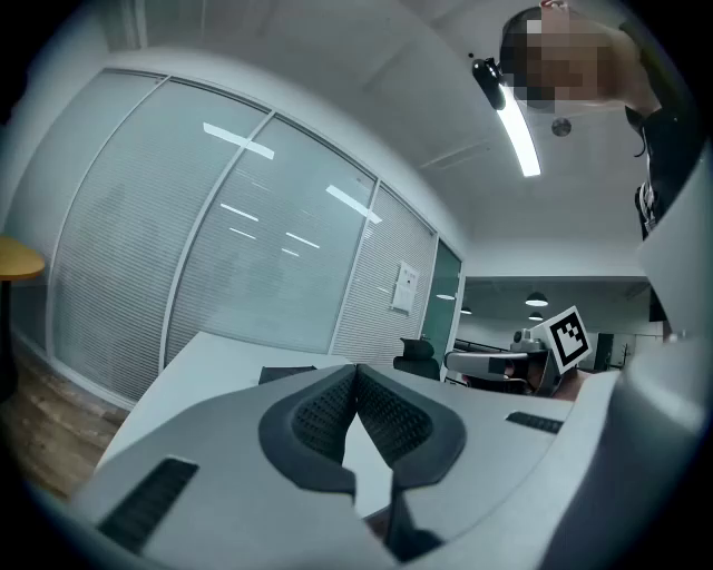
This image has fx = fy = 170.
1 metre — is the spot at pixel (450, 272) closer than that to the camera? No
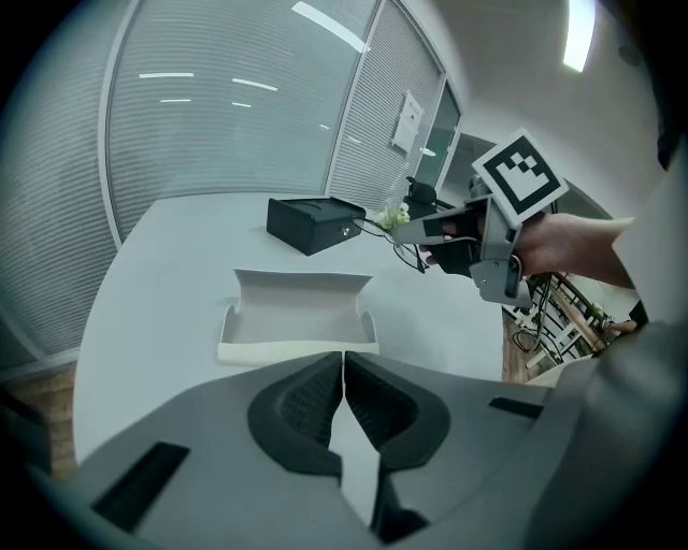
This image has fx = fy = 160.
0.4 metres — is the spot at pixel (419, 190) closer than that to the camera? No
